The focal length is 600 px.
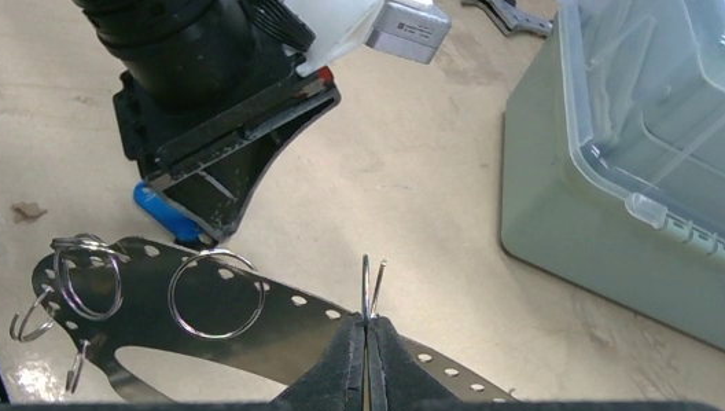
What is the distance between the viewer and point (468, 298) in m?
0.409

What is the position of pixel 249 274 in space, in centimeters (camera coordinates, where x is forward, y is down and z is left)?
(34.9, 4.0, 6.6)

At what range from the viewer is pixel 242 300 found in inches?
13.39

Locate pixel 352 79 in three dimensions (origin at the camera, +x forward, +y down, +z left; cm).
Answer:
(49.7, -10.5, 0.8)

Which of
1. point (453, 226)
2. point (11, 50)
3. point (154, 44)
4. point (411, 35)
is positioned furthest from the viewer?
point (453, 226)

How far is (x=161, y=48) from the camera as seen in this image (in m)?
0.235

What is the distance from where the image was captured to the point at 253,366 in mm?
320

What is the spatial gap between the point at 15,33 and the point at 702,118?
1.380ft

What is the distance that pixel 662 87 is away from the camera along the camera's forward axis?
333mm

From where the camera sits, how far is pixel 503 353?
39.5 cm

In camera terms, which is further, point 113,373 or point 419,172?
point 419,172

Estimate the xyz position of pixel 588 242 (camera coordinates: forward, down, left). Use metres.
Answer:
(0.406, 0.025, -0.155)

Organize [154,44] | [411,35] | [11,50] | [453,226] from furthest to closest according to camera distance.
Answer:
[453,226], [11,50], [411,35], [154,44]

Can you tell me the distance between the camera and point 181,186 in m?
0.303

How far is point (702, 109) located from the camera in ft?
1.051

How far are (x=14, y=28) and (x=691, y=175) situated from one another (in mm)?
433

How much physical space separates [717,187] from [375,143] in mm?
235

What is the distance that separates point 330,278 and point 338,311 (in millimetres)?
26

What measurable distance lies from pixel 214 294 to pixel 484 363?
0.176 m

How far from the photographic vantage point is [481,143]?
0.518 meters

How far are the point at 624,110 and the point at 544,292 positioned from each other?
5.97 inches

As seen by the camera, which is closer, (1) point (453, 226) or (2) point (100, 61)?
(2) point (100, 61)

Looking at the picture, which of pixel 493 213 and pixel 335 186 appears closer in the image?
pixel 335 186
